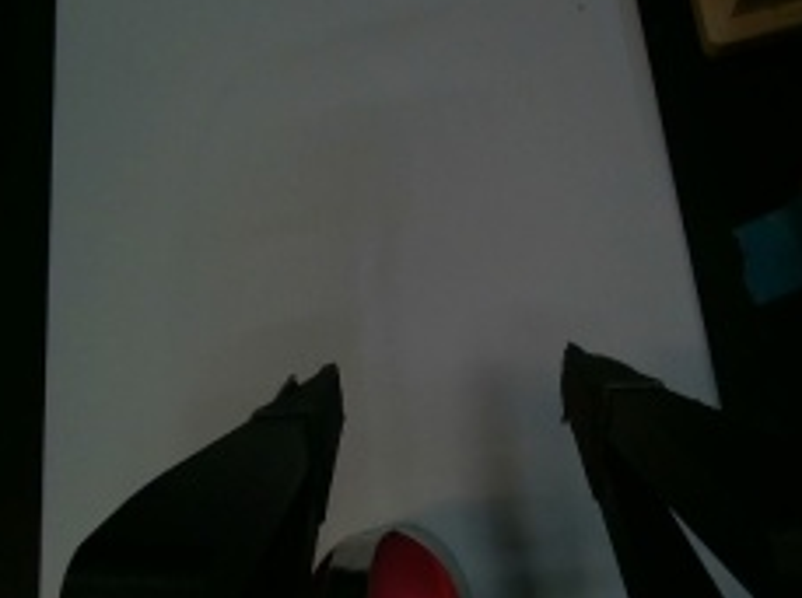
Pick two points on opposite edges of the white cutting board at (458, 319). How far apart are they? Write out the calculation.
Actual span ~ 25.3 cm
Edges: (49, 308), (697, 326)
Apparent span = sqrt((697 - 49)**2 + (326 - 308)**2) = 648 px
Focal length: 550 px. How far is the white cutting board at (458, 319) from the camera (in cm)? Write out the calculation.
Distance = focal length * actual span / apparent span = 550 * 25.3 / 648 = 21.5 cm
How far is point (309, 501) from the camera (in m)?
0.121
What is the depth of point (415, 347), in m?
0.198
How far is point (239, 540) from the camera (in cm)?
8.1
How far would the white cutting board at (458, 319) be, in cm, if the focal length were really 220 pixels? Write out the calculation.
Distance = focal length * actual span / apparent span = 220 * 25.3 / 648 = 8.6 cm
